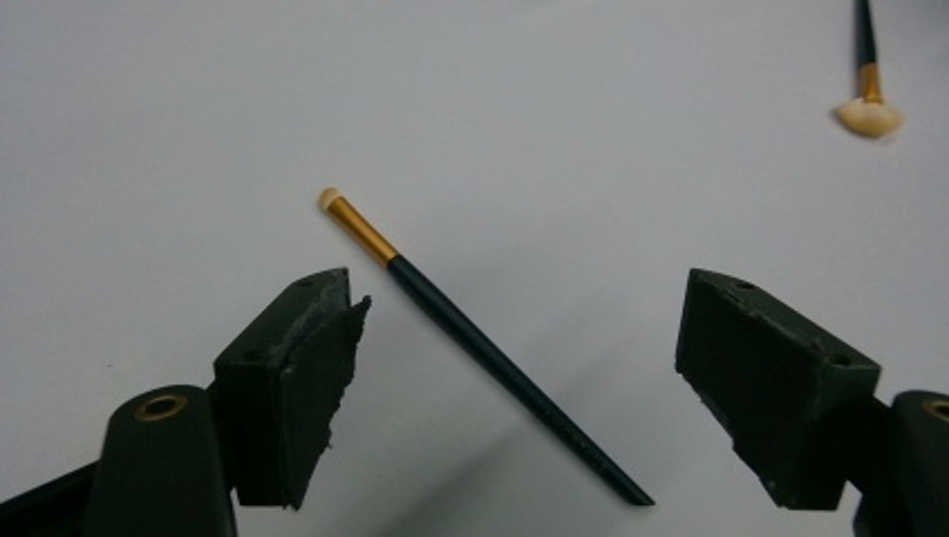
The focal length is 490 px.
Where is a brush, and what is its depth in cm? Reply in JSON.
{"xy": [412, 283], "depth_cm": 16.9}
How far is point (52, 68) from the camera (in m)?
0.226
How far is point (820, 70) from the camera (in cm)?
25.9
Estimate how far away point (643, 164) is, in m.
0.214
